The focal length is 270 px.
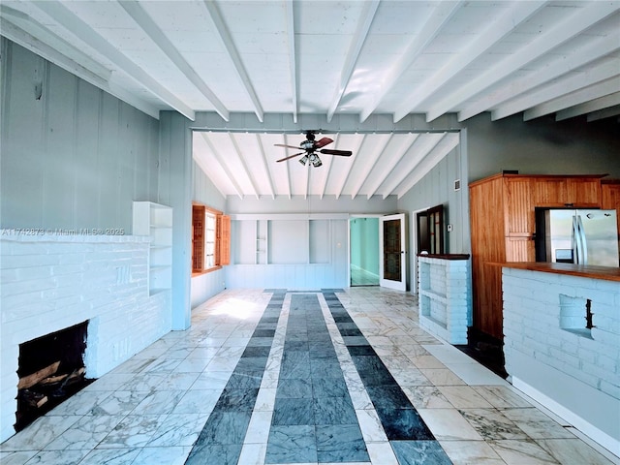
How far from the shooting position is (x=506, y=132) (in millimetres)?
4176

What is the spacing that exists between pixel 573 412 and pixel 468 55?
3.13 metres

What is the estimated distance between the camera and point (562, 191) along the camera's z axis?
3529mm

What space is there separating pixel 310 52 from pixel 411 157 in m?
3.59

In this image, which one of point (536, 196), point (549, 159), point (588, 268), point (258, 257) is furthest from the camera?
point (258, 257)

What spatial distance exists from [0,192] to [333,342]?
3531 millimetres

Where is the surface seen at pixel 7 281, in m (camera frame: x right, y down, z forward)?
(-2.12, 0.34, 1.88)

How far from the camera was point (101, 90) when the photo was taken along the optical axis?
2.93 m

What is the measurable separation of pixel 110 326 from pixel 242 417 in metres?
1.85

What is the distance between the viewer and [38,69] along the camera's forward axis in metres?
2.19

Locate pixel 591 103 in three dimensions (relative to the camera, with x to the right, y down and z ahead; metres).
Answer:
(3.87, -1.78, 3.68)

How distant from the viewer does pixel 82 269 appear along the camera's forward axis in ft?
8.25

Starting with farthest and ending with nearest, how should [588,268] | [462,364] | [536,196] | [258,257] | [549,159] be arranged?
1. [258,257]
2. [549,159]
3. [536,196]
4. [462,364]
5. [588,268]

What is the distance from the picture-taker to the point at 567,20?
2.26m

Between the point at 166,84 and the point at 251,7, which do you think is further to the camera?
the point at 166,84

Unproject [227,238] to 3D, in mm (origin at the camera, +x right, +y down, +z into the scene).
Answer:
(-2238, 170, 7238)

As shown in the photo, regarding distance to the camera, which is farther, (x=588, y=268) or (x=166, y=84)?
(x=166, y=84)

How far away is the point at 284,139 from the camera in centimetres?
480

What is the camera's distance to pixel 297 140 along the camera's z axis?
497 centimetres

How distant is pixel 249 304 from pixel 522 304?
479 centimetres

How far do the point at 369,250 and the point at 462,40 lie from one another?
864 centimetres

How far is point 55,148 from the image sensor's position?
235 centimetres

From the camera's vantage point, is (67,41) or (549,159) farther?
(549,159)
